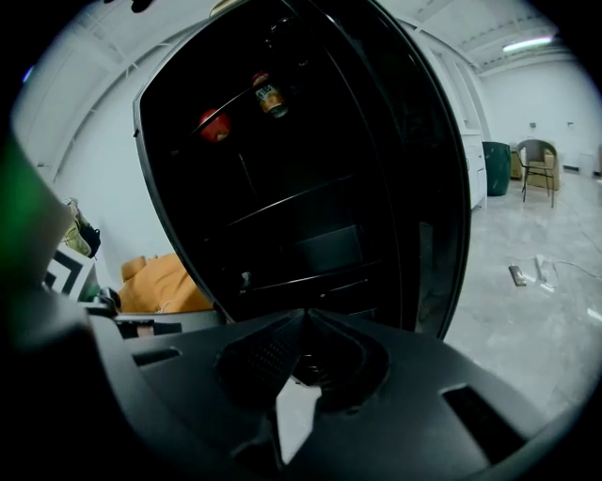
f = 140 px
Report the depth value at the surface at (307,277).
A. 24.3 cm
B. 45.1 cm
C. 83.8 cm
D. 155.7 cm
A.
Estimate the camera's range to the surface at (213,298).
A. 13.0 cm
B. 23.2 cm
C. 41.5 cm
B.
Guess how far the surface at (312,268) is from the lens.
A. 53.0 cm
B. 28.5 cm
A.
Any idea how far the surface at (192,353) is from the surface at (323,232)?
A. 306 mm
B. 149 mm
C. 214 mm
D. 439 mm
D.
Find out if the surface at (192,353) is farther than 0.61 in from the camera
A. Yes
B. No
A.
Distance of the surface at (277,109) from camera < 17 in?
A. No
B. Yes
B.
